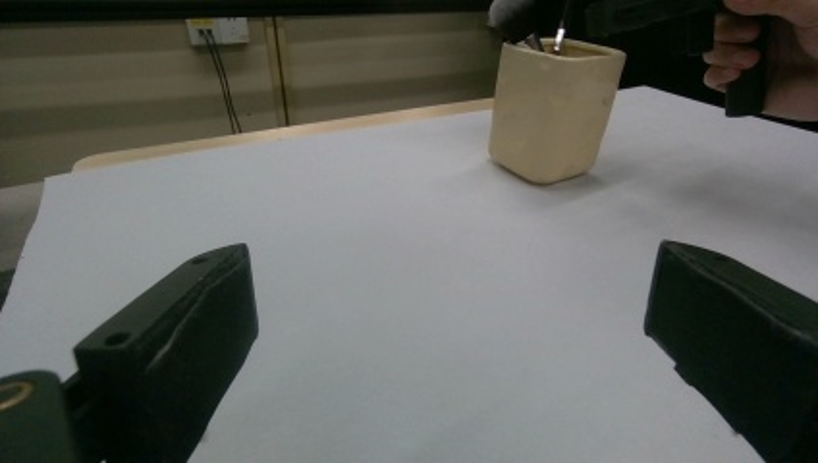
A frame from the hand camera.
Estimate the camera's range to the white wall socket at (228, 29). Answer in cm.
Maybe 126.0cm.
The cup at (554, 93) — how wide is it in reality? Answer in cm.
It's about 9.5cm across.
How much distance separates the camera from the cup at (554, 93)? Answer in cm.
Roughly 31.9cm.
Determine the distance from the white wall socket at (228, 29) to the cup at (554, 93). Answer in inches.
The distance is about 49.4in.
